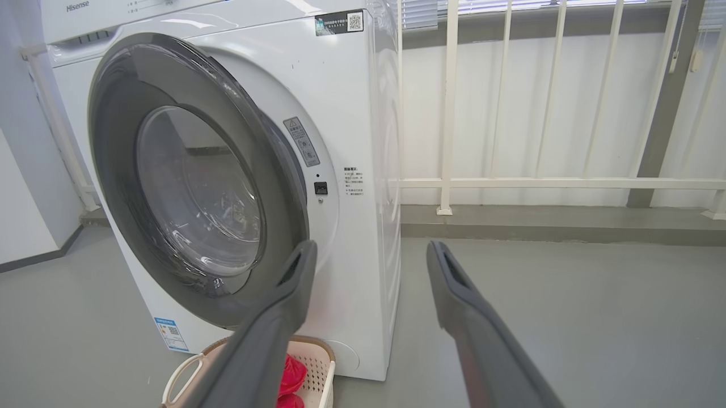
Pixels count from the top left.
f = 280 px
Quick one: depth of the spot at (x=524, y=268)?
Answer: 105.9 centimetres
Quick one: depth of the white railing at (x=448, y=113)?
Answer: 122.5 centimetres
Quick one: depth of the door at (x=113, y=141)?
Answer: 48.0 centimetres
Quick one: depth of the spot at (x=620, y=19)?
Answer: 97.2 centimetres
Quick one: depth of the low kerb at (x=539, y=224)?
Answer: 122.8 centimetres
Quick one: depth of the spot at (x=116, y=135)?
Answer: 47.3 centimetres
